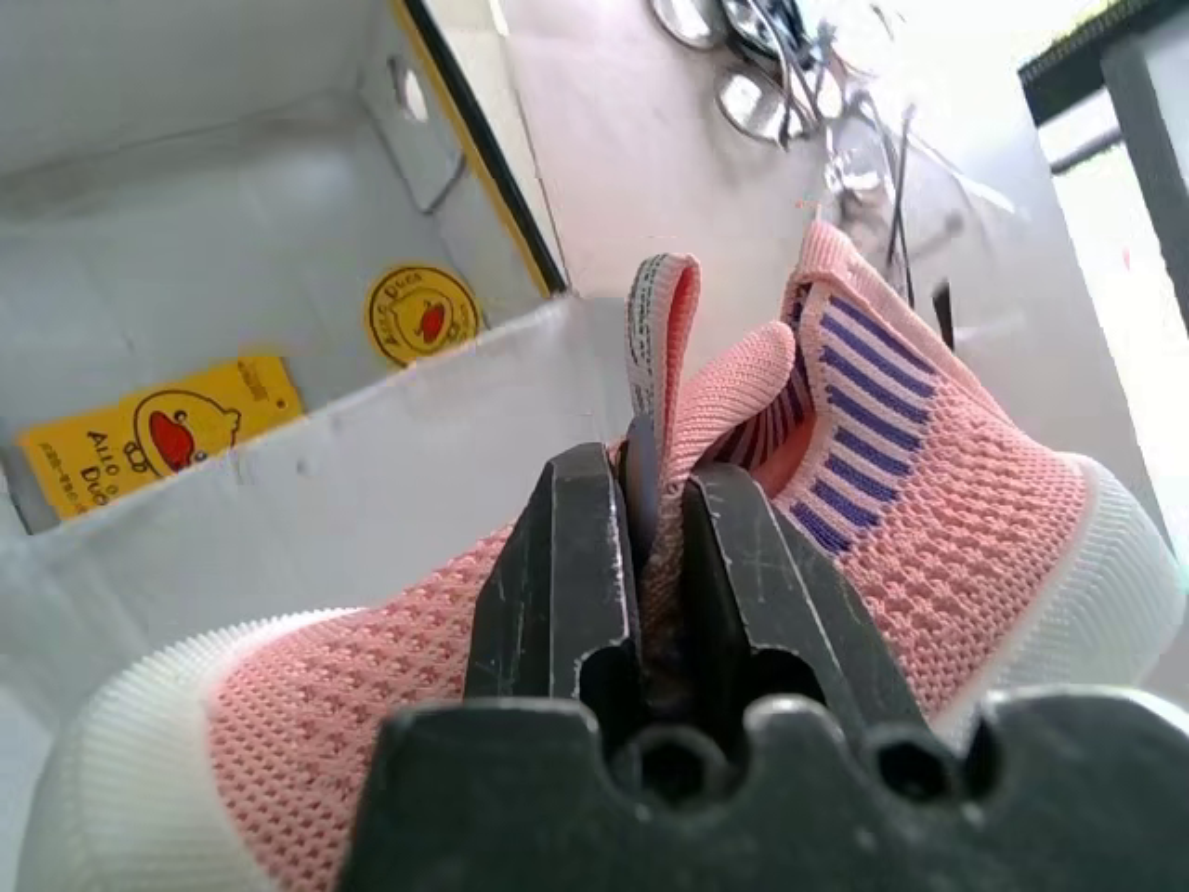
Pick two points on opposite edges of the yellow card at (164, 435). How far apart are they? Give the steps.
Actual span ~ 2.8 cm
Endpoints: (149, 390), (176, 471)
Apparent span = sqrt((176 - 149)**2 + (471 - 390)**2) = 85 px
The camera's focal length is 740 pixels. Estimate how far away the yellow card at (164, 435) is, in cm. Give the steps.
Depth = focal length * actual span / apparent span = 740 * 2.8 / 85 = 24.4 cm
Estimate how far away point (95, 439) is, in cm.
22.5
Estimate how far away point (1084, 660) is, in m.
0.10
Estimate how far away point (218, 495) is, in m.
0.23
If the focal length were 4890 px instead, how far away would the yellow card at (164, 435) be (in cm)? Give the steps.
Depth = focal length * actual span / apparent span = 4890 * 2.8 / 85 = 161.1 cm
